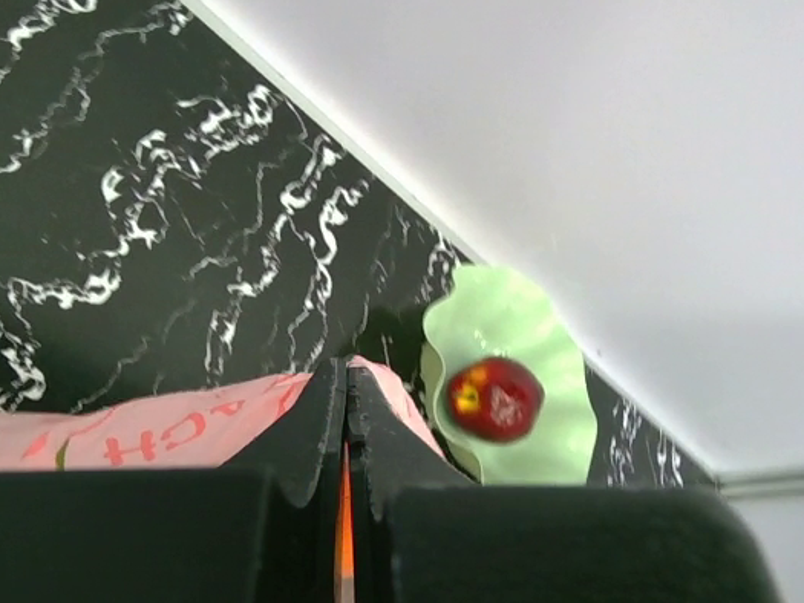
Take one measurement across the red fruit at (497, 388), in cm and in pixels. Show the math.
Physical span ≈ 7.0 cm
Edge pixels: (476, 435), (510, 360)
Span in pixels = sqrt((510 - 476)^2 + (435 - 360)^2) = 82 px
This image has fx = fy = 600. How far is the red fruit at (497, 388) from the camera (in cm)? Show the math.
Distance from the camera = focal length * physical span / span in pixels = 600 * 7.0 / 82 = 51.2 cm
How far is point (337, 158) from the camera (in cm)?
55.8
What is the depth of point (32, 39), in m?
0.398
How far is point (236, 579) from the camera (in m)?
0.034
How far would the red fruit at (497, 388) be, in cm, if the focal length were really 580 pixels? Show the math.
Distance from the camera = focal length * physical span / span in pixels = 580 * 7.0 / 82 = 49.5 cm
